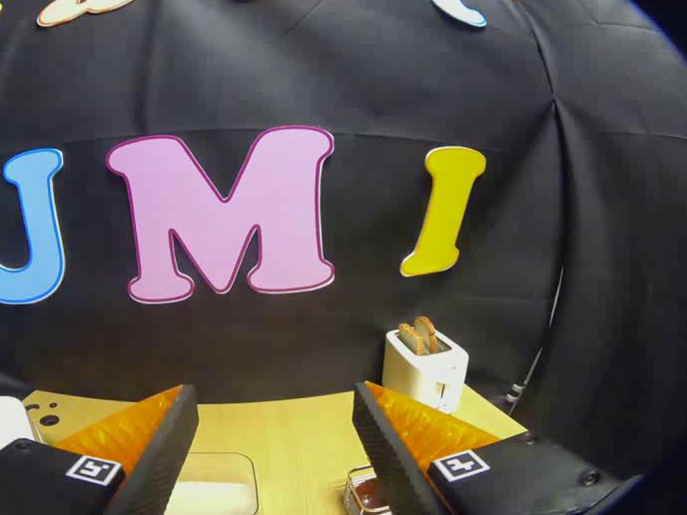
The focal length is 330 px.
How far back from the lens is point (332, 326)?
63.3 centimeters
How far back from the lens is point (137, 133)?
37.1 centimeters
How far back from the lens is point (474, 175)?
63.6 centimeters
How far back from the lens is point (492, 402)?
78.9 centimeters
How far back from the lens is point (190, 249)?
45.6 centimeters
